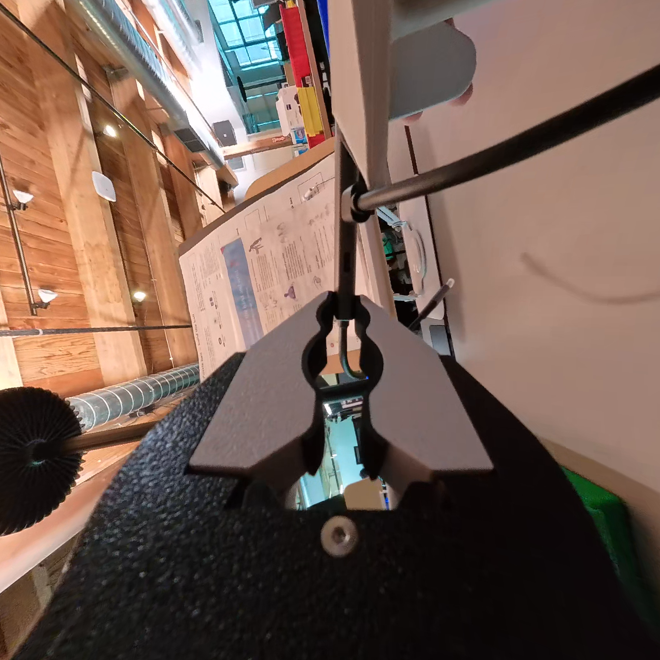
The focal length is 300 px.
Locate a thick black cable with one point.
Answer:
(528, 143)

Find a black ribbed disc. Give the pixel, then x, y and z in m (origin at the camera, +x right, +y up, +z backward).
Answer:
[20,459], at (-0.875, -0.368, -0.907)

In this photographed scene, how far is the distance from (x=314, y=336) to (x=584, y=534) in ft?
0.262

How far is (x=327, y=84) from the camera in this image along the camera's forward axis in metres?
1.874

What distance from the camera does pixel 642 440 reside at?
0.166m

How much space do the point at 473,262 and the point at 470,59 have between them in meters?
0.232

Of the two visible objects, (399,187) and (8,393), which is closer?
(399,187)

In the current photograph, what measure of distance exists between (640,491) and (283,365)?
233mm

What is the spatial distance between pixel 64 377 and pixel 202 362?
3.041 m

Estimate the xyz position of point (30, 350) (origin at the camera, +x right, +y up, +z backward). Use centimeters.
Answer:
(-242.8, -16.2, -259.6)

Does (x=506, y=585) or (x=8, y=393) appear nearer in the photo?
(x=506, y=585)

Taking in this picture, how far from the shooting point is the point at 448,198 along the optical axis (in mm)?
361

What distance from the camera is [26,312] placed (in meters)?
2.632

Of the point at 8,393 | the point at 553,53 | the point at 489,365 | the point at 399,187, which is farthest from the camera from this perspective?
the point at 8,393

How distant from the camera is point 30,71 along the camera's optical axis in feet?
10.329

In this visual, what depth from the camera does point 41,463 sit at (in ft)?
3.156

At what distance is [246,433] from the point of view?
72 millimetres

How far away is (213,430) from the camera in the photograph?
7.3 centimetres

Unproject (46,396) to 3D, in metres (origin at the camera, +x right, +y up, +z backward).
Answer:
(-0.911, -0.214, -1.026)
